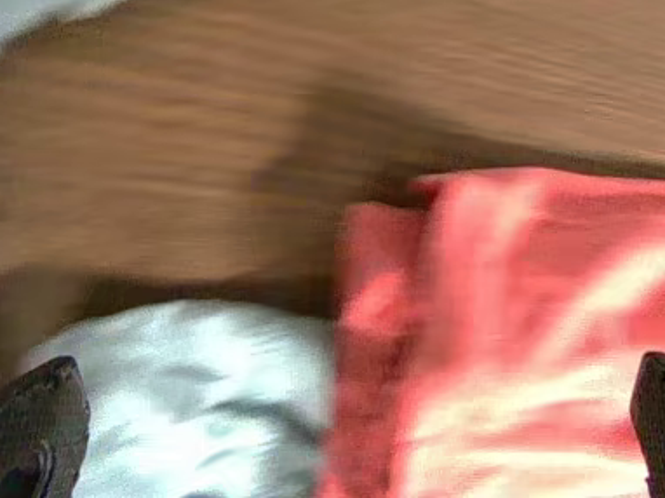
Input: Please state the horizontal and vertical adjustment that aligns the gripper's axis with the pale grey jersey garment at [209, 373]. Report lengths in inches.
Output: 1.6in to the left, then 1.6in down.
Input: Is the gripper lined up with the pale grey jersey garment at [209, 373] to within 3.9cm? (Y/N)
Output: N.
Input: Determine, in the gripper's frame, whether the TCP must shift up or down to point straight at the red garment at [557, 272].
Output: Down.
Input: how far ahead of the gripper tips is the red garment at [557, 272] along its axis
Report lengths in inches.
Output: Approx. 2.6in.
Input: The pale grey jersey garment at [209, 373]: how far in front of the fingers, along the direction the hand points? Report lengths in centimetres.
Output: Approx. 4.5cm.
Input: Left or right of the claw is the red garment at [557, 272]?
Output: Right.
